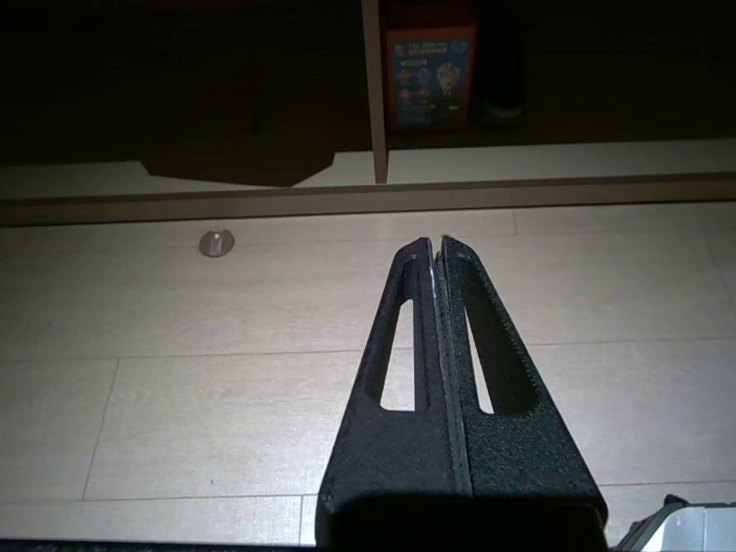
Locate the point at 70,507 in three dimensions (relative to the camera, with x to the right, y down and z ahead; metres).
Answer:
(-0.391, 0.305, 0.709)

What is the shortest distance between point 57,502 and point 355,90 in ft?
2.552

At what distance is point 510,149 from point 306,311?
42.1 centimetres

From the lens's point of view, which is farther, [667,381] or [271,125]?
[271,125]

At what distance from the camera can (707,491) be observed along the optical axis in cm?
65.6

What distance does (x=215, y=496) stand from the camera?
0.701 metres

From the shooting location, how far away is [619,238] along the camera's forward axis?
85.1 centimetres

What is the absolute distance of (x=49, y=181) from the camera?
35.11 inches

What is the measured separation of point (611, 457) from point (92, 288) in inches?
32.16

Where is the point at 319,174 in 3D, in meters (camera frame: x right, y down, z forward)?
(-0.078, -0.165, 0.863)

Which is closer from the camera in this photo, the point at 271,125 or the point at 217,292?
the point at 217,292

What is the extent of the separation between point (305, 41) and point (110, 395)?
71.3 cm

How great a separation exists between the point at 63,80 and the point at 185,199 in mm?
392

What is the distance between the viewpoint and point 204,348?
2.646 feet

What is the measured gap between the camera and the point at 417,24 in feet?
2.427

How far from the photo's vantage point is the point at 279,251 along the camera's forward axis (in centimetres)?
88.3

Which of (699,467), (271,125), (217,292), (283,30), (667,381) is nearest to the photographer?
(699,467)

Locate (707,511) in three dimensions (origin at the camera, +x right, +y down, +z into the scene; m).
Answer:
(0.285, 0.198, 0.431)

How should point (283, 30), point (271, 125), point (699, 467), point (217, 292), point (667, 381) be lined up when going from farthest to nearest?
point (283, 30)
point (271, 125)
point (217, 292)
point (667, 381)
point (699, 467)

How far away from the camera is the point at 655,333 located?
766mm

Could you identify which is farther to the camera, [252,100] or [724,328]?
[252,100]

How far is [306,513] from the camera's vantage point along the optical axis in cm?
67.4

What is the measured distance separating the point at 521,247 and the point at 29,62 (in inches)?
39.11
